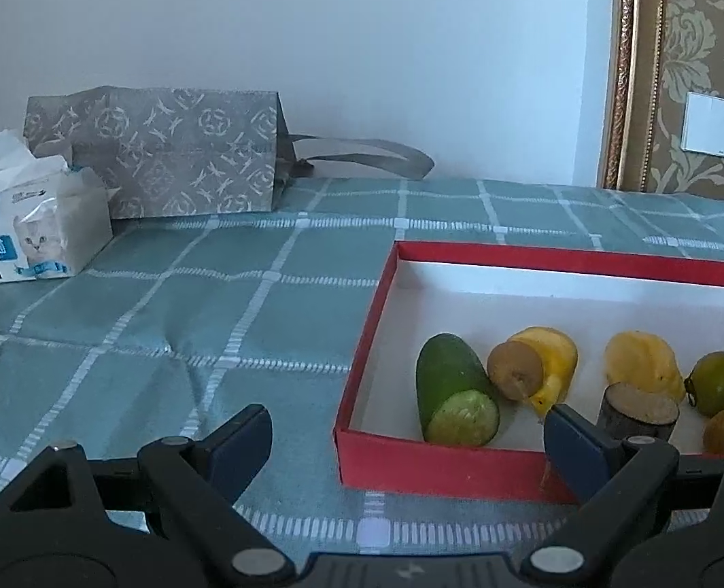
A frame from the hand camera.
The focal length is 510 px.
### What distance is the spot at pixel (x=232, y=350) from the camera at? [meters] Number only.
0.292

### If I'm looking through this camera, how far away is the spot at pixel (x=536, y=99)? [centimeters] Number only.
70.5

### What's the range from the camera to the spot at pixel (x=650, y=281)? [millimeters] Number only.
322

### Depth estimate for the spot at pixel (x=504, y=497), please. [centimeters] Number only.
18.6

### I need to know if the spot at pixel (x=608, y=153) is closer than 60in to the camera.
yep

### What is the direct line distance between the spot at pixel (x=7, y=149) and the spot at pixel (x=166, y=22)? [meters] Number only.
0.460

